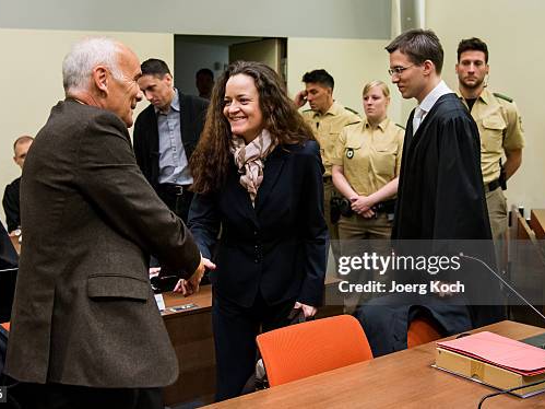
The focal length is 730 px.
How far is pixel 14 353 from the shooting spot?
5.72 ft

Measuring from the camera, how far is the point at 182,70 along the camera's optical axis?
833cm

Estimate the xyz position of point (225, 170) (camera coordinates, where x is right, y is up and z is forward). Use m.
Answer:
(-0.17, 0.13, 2.66)

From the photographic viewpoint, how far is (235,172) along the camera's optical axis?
8.79 ft

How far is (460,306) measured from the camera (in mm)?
2669

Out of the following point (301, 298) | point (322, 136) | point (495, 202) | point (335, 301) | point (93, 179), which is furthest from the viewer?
point (322, 136)

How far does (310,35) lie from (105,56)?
493 centimetres

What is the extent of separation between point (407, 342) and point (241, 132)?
0.94 metres

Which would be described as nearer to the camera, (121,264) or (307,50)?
(121,264)

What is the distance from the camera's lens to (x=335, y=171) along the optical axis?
17.0ft

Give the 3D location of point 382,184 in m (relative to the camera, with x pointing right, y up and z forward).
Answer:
(0.75, 0.14, 4.96)

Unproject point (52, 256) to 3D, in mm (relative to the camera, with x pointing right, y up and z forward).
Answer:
(-511, -121, 1690)

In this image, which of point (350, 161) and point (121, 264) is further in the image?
point (350, 161)

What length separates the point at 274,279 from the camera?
262 centimetres

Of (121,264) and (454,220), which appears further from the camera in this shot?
(454,220)

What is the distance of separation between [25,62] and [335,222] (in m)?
2.51

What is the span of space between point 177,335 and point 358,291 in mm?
1849

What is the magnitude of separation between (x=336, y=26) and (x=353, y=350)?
4862 mm

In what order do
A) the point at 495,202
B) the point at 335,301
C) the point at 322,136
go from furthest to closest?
the point at 322,136 → the point at 495,202 → the point at 335,301

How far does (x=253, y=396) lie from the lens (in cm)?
191

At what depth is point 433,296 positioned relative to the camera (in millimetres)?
2809

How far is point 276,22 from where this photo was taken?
20.9ft

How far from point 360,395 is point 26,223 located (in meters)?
0.96
